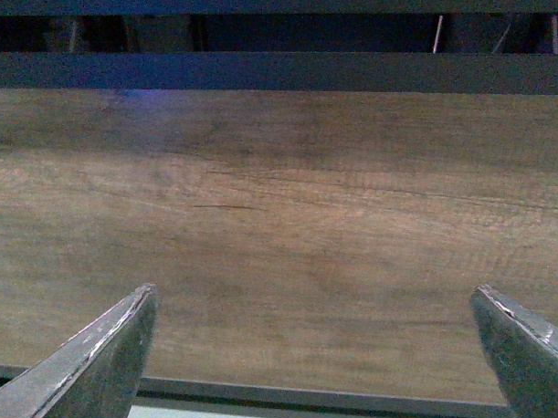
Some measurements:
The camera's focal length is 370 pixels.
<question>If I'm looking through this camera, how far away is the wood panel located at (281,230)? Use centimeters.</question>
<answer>37.7</answer>
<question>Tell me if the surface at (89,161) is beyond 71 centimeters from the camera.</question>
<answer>no</answer>
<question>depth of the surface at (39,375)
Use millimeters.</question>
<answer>65</answer>
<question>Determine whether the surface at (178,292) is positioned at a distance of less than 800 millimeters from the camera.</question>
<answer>yes</answer>
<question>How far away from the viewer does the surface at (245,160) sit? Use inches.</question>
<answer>13.5</answer>
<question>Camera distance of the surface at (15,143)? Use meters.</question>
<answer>0.360</answer>
